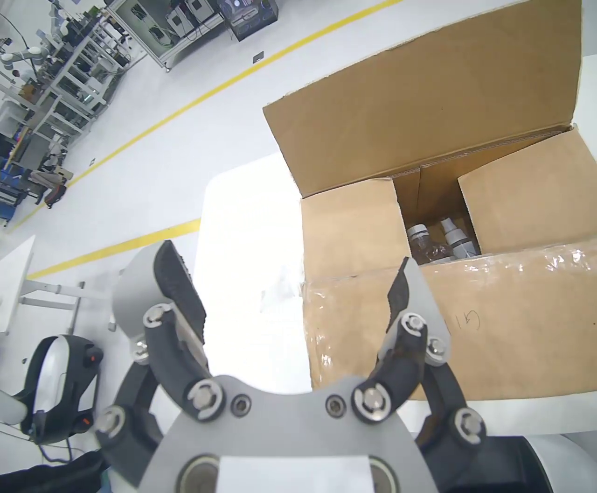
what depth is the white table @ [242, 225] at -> Around 0.56 meters
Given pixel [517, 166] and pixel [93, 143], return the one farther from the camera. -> Pixel [93, 143]
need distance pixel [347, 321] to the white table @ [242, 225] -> Around 0.40 meters
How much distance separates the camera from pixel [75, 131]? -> Around 3.64 meters
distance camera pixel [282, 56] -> Around 1.81 meters
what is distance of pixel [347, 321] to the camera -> Around 0.23 meters
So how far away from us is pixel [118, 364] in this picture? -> Around 1.46 meters
